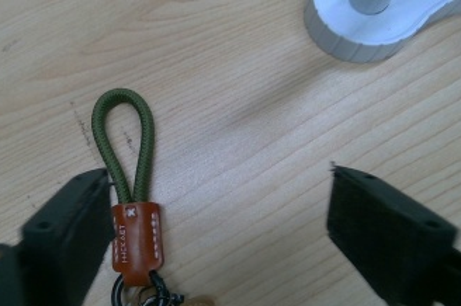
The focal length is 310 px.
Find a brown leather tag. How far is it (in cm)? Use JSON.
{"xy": [137, 251], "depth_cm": 14.3}
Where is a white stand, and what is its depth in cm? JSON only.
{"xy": [360, 30], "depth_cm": 15.1}
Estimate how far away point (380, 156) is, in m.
0.153
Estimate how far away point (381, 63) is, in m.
0.161
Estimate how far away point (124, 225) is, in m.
0.147
